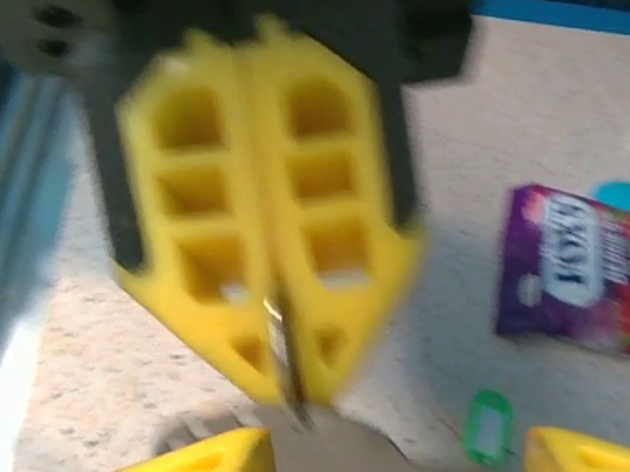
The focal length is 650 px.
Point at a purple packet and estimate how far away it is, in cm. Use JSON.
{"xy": [619, 287], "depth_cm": 40.7}
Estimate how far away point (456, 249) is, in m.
0.44
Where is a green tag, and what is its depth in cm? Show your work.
Position in the image: (484, 426)
Edge pixels: (467, 426), (513, 429)
Span in the image = sqrt((513 - 467)**2 + (429 - 426)**2) = 46 px
True span ~ 2.6 cm
Depth = focal length * true span / span in the image = 650 * 2.6 / 46 = 36.7 cm
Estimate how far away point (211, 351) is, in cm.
10.5
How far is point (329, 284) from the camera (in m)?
0.11
